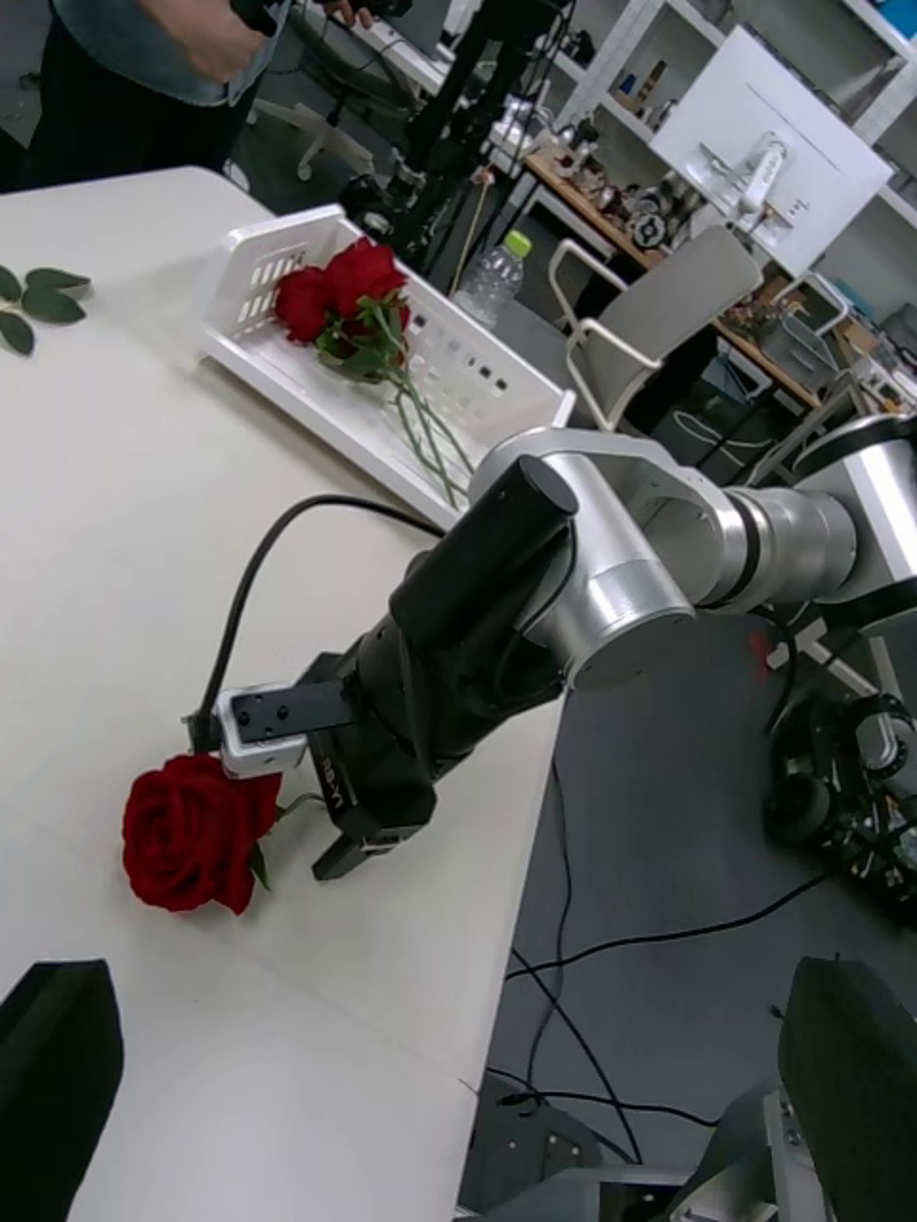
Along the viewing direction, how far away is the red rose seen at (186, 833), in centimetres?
38.1 cm.
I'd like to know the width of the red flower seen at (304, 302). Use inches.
2.4 in.
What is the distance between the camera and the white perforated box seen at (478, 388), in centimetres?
92.7 cm.
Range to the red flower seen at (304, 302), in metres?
0.804 m.
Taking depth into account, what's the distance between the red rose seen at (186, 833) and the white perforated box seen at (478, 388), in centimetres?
69.1 cm.
